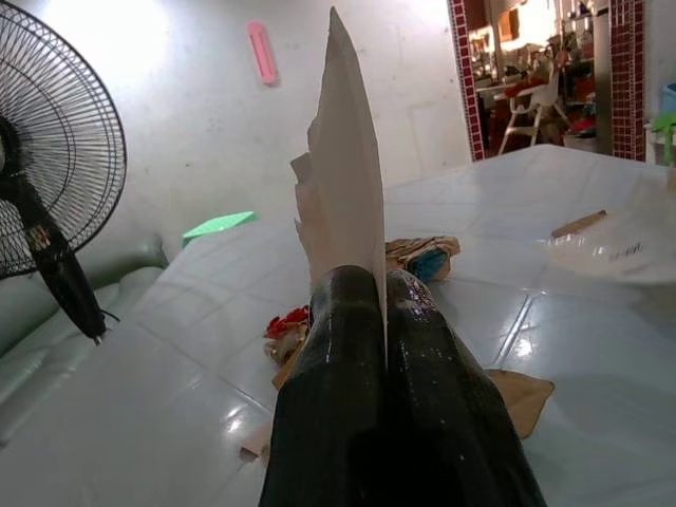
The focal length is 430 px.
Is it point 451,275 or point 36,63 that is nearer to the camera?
point 451,275

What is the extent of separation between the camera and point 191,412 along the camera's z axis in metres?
0.328

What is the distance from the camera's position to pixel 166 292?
2.036ft

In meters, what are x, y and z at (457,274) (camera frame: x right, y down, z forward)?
(0.118, 0.022, 0.436)

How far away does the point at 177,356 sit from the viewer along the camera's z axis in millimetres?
421

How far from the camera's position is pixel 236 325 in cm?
45.4

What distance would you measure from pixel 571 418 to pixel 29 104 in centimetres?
85.6

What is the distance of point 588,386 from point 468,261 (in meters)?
0.215

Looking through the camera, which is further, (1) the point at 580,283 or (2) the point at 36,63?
(2) the point at 36,63

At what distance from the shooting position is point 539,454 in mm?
219

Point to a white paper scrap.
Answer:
(343,158)

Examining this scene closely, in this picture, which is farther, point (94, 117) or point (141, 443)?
point (94, 117)

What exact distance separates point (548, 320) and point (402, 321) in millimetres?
292

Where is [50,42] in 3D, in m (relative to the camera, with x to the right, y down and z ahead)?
(-0.460, -0.332, 0.677)

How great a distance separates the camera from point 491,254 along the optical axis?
459mm

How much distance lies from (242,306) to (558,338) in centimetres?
33.4

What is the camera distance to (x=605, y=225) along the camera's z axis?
0.416 m

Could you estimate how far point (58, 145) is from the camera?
2.360 feet
